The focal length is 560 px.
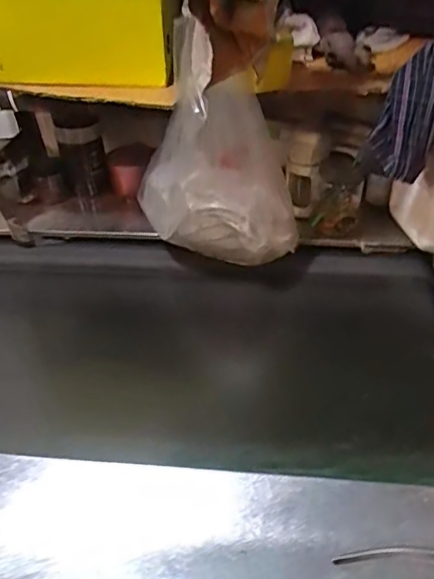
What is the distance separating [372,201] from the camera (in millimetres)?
1078

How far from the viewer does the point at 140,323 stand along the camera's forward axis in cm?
97.5

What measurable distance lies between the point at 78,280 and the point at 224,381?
1.008 ft

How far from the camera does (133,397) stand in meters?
1.000

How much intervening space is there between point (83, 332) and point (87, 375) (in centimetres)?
8.1

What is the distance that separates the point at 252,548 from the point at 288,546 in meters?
0.034

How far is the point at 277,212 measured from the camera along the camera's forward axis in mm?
860

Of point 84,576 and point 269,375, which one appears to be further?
point 269,375

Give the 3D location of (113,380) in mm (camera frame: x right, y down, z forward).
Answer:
(-183, 161, 997)

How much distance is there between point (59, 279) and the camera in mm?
986

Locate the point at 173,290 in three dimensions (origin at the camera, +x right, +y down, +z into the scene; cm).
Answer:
(-7.3, 0.2, 96.7)

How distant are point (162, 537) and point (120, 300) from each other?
500 mm

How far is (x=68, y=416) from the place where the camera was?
1029mm

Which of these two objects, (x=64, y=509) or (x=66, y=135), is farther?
(x=66, y=135)

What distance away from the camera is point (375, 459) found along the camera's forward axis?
0.630 m

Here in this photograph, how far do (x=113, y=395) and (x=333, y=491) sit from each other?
531 mm

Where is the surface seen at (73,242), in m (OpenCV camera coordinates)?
(-0.258, -0.083, 1.029)

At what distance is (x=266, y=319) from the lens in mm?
938

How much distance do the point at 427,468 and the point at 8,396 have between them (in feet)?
2.474

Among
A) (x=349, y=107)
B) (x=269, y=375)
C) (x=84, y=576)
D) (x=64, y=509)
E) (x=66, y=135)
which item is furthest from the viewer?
(x=66, y=135)

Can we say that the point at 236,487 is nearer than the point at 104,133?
Yes

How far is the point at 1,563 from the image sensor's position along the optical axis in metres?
0.527

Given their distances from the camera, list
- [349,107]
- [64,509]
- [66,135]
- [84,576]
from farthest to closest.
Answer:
[66,135], [349,107], [64,509], [84,576]
